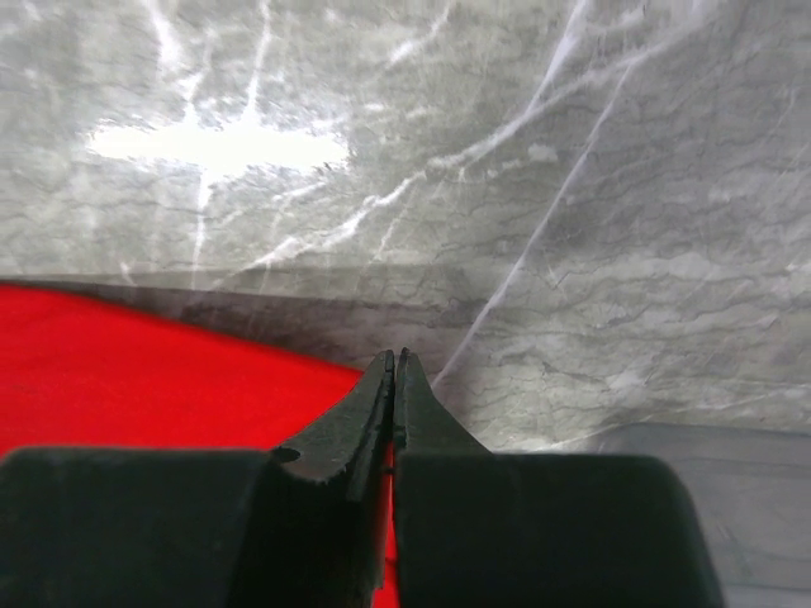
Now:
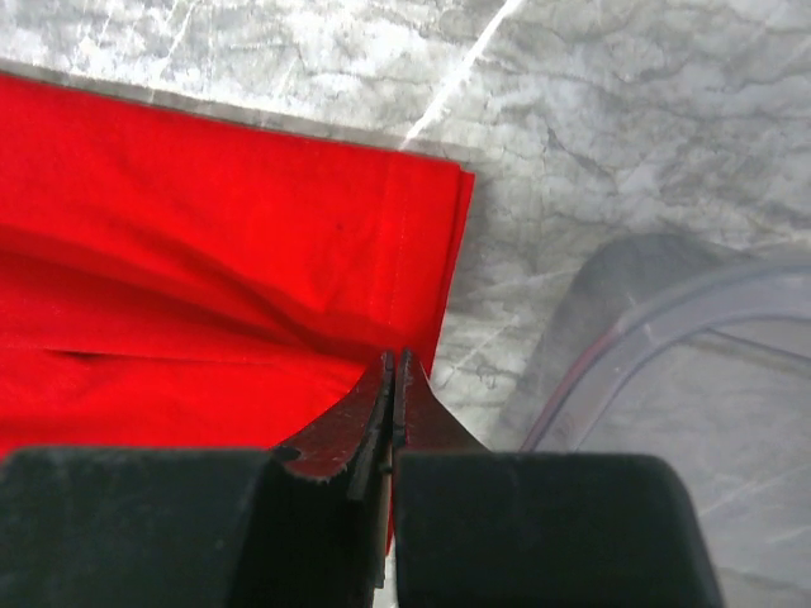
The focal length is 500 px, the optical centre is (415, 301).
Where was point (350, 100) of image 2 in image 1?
hidden
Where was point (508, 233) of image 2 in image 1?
[528, 422]
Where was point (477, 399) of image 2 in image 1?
hidden
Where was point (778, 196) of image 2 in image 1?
[748, 373]
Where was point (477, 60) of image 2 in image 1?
[476, 333]
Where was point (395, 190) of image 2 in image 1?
hidden
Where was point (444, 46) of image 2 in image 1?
[448, 330]
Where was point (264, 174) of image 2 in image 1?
hidden
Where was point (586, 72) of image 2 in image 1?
[564, 327]
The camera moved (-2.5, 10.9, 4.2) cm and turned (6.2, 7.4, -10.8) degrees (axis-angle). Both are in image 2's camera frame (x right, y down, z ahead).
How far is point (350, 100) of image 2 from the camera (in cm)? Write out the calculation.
Match in image 1: hidden, so can't triangulate
Depth ≈ 16.0 cm
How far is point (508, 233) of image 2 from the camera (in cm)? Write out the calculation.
Match in image 1: (528, 422)
Lens distortion: small
Corrected for the turn = (528, 422) rotated by (-6.2, -7.4, 10.8) degrees = (435, 492)
Shift in y = 492 − 233 = 259 px
Pixels from centre = 492 − 301 = 191 px
Depth = (focal length × move down − pixels from centre × move ahead) ÷ shift = (500 × 10.9 − 191 × 4.2) ÷ 259 = (5450 − 802.2) ÷ 259 = 4647.8 ÷ 259 = 17.9 cm
